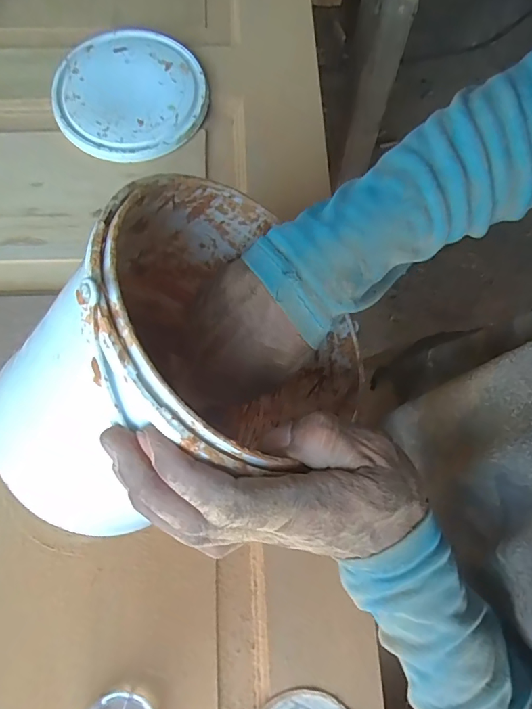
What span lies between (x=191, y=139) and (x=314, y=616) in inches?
20.00

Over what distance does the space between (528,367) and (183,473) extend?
223mm

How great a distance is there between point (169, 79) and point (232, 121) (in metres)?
0.085

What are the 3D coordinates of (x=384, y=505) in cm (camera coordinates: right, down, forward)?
(5.7, 7.2, 21.6)

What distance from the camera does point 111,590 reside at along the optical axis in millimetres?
388

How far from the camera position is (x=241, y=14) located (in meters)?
0.568

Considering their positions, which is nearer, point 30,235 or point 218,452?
point 218,452

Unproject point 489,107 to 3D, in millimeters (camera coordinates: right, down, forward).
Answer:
(118, -130, 239)

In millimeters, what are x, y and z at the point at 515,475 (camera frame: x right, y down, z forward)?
(150, 73, 271)

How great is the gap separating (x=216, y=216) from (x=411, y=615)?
0.268 m

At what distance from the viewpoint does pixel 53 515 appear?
1.024 feet

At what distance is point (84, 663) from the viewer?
37.0 cm

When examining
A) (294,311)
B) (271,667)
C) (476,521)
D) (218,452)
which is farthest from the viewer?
(271,667)

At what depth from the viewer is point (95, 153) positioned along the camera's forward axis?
1.662ft

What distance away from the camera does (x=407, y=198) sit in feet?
0.770

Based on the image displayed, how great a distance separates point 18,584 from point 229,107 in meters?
0.536

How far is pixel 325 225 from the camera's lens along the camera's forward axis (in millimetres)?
240

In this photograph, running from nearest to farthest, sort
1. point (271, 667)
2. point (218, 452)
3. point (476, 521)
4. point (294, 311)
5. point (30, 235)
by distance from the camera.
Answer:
1. point (218, 452)
2. point (294, 311)
3. point (476, 521)
4. point (271, 667)
5. point (30, 235)

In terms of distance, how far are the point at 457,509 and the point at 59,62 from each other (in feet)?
2.116

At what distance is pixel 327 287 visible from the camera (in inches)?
9.09

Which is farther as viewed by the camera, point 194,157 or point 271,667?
point 194,157

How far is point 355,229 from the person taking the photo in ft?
0.766

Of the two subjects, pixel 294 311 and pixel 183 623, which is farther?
pixel 183 623
